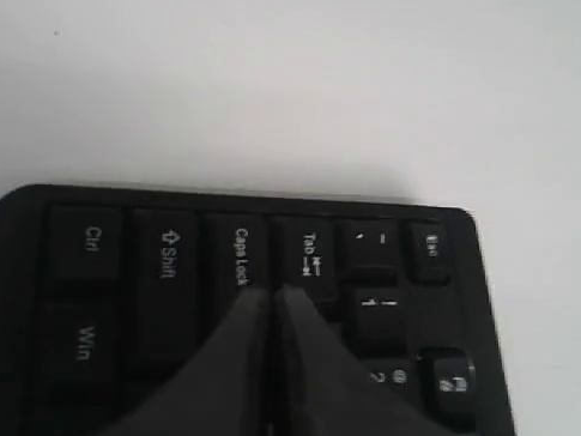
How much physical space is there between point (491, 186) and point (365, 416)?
162 mm

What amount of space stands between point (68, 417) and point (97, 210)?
0.156ft

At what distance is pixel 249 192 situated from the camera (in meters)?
0.180

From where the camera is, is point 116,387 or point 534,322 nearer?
point 116,387

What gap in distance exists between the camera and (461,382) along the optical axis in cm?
15.9

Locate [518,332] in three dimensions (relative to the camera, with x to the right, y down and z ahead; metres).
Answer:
(0.074, 0.037, 0.198)

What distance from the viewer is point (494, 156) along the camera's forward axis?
0.220 meters

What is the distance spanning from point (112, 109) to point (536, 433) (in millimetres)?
162

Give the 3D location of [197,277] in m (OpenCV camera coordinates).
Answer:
(-0.023, 0.015, 0.146)

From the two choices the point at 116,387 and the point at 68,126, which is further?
the point at 68,126

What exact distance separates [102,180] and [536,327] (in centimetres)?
14.6

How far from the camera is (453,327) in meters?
0.167

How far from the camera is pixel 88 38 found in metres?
0.178

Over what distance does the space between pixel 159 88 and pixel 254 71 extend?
33 mm

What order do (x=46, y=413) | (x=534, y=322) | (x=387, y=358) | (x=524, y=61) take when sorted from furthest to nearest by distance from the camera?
(x=524, y=61), (x=534, y=322), (x=387, y=358), (x=46, y=413)

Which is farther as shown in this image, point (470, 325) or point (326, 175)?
point (326, 175)

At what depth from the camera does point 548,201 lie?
22.2 cm

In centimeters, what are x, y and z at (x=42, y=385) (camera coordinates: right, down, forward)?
(-5.4, 3.6, 12.8)

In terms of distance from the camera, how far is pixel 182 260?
146 mm

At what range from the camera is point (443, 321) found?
16.7 cm

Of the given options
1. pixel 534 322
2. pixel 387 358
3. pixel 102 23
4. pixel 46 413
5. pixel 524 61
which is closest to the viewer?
pixel 46 413

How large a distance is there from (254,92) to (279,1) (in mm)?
40

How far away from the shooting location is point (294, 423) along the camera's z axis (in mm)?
69
